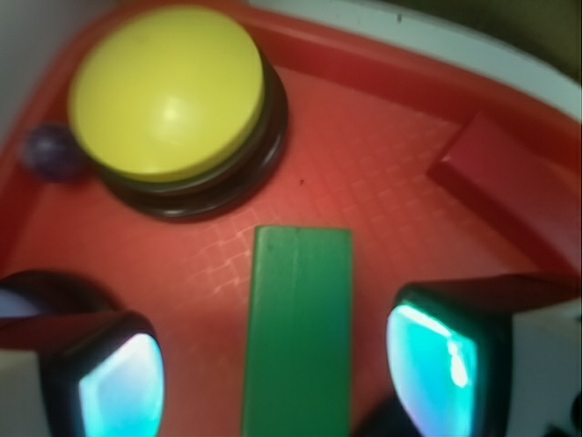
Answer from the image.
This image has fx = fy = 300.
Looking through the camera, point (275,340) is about 0.08 m away.
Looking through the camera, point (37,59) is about 0.12 m away.
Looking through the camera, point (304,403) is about 0.08 m away.
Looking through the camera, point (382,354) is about 0.11 m away.
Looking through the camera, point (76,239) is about 0.13 m away.
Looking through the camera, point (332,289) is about 0.09 m away.
